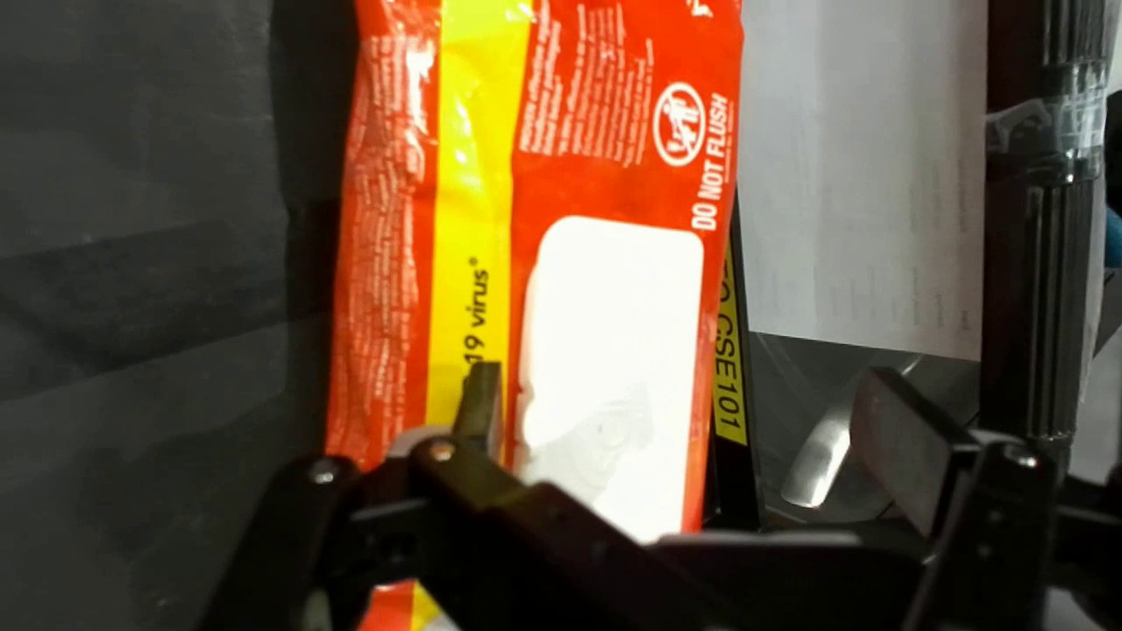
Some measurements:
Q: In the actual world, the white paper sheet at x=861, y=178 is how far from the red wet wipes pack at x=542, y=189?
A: 22.1 cm
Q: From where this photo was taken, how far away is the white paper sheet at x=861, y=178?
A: 32.3 cm
